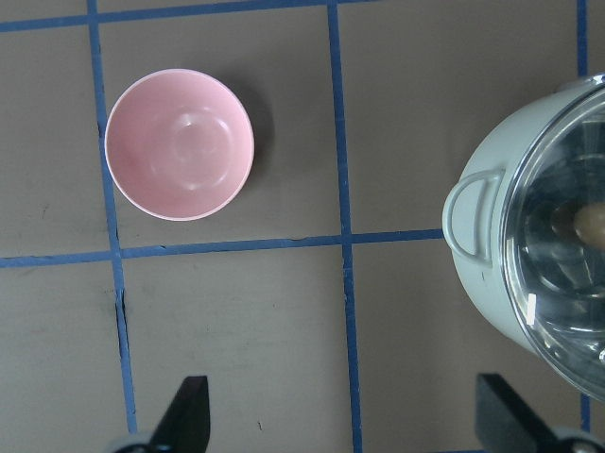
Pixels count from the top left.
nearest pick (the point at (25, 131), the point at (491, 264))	The point at (491, 264)
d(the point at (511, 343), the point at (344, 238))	205mm
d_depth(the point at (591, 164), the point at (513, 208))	79mm
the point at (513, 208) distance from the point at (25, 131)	467mm
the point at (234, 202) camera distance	449mm
